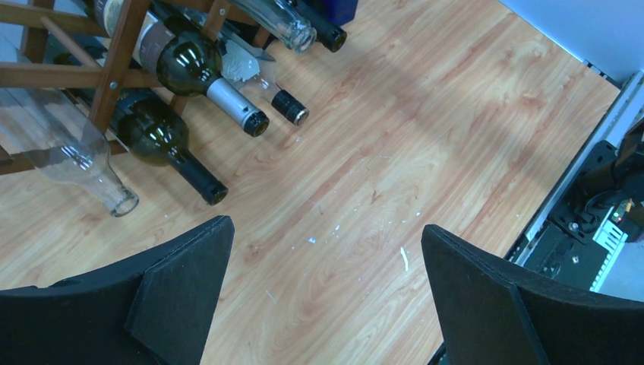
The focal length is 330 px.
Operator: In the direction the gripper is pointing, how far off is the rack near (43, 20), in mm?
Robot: 271 mm
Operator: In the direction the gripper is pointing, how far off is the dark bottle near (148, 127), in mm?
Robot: 216 mm
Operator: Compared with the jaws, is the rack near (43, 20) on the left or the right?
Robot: left
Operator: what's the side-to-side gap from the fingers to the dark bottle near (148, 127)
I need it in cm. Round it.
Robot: 22 cm to the left
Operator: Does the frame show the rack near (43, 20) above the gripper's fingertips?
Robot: yes
